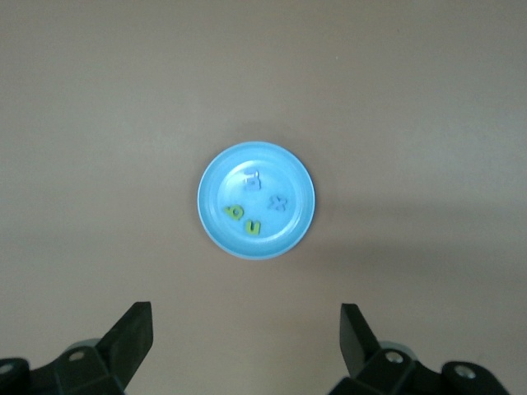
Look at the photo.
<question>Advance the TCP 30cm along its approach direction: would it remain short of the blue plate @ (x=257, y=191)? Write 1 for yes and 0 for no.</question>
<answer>1</answer>
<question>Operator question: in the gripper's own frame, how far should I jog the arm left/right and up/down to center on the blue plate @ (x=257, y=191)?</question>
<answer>0.6cm left, then 4.4cm up</answer>
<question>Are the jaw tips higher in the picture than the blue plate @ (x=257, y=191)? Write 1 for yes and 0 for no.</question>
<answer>0</answer>
